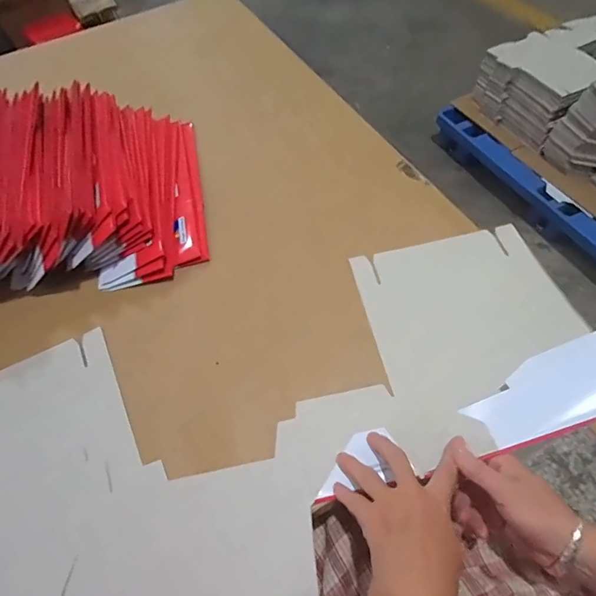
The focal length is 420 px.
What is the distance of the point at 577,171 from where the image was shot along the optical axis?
1.43 metres

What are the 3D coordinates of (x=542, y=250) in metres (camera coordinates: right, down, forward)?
(0.850, -0.165, 1.449)

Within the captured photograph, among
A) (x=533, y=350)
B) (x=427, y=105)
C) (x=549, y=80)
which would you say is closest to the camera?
(x=533, y=350)

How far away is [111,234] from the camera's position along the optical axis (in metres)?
0.58

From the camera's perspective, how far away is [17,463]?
17.73 inches

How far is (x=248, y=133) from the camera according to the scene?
0.74m

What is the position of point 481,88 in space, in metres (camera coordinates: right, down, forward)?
(0.706, -0.808, 1.606)

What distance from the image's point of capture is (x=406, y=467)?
392 millimetres

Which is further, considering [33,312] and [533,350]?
[33,312]

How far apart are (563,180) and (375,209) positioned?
1213mm

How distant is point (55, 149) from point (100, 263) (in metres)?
0.20

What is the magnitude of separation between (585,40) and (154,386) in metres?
2.00

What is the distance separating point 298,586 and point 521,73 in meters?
1.62

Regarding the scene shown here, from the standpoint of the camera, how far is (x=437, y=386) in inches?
19.06

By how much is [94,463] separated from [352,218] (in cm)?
47.1

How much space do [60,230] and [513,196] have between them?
1474 millimetres

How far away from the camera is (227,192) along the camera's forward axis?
0.68 meters

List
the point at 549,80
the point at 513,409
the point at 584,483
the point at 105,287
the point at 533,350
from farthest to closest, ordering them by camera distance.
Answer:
the point at 549,80
the point at 584,483
the point at 105,287
the point at 533,350
the point at 513,409

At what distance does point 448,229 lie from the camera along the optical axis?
0.60 m

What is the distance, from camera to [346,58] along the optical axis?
2045mm

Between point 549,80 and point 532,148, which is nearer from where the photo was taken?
point 549,80

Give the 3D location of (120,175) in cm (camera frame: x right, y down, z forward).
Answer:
(-26.7, -18.5, 62.9)

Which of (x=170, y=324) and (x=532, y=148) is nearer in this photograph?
(x=170, y=324)
